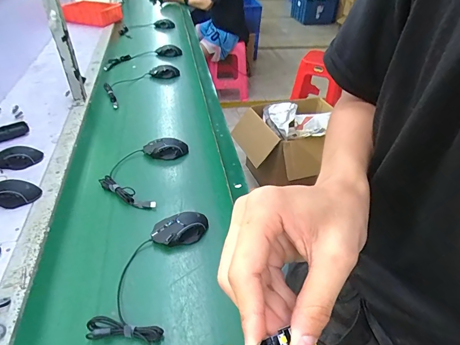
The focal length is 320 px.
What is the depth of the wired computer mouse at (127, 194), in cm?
83.0
